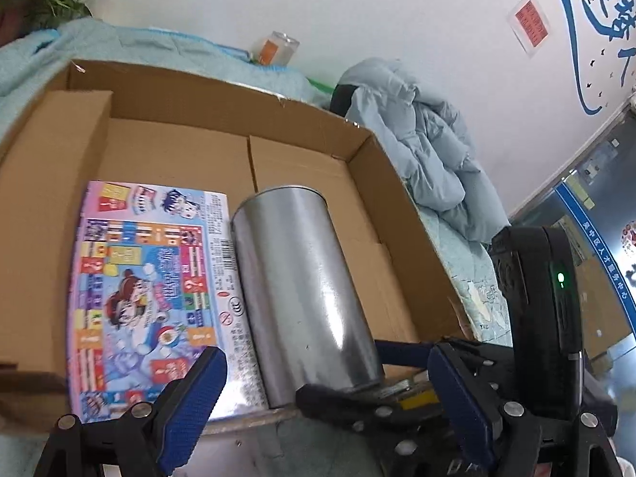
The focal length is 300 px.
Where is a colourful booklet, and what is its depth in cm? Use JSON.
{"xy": [156, 288], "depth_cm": 16.6}
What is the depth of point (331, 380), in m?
0.163
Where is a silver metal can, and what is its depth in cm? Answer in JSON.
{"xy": [311, 335], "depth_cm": 17.3}
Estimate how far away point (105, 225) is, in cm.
16.1
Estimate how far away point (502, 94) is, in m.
0.935
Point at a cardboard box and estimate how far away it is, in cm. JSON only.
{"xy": [103, 120], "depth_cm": 18.4}
